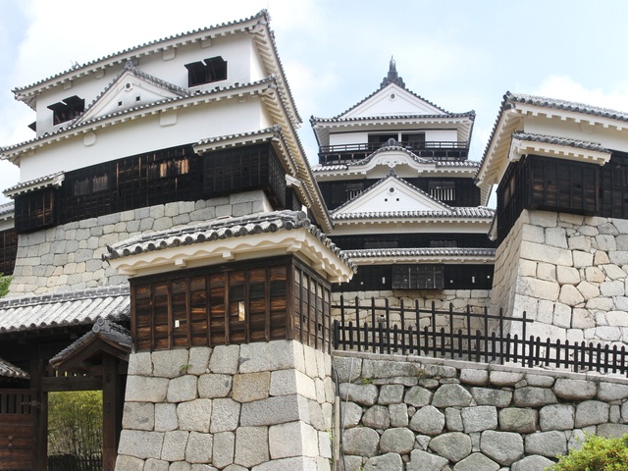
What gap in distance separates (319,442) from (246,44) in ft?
55.4

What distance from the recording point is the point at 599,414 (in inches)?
482

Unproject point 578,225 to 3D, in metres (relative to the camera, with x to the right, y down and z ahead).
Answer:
(6.47, -0.25, 18.67)

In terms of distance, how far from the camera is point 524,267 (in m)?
18.0

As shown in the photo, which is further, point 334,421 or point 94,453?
point 94,453

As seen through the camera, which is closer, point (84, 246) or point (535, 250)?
point (535, 250)

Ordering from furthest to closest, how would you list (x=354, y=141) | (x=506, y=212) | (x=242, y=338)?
(x=354, y=141), (x=506, y=212), (x=242, y=338)

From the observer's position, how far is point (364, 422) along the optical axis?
475 inches

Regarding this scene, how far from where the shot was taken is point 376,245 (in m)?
29.9

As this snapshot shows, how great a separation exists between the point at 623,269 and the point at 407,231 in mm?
12064

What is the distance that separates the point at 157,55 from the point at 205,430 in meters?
18.3

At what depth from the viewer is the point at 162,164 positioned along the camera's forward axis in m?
22.8

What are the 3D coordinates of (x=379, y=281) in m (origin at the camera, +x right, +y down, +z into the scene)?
(2.37, 1.66, 27.68)

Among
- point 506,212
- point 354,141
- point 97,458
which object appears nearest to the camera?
point 97,458

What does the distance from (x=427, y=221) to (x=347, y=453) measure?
1845 centimetres

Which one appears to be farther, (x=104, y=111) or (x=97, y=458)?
(x=104, y=111)

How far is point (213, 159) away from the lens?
21.8 m

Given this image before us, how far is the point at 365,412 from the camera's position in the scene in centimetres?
1213

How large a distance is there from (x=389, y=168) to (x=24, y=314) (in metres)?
23.0

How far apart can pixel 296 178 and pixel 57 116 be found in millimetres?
10131

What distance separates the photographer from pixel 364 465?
1179cm

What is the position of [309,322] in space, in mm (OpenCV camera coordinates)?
(-65, 1255, 11000)

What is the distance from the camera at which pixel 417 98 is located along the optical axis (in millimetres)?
38486
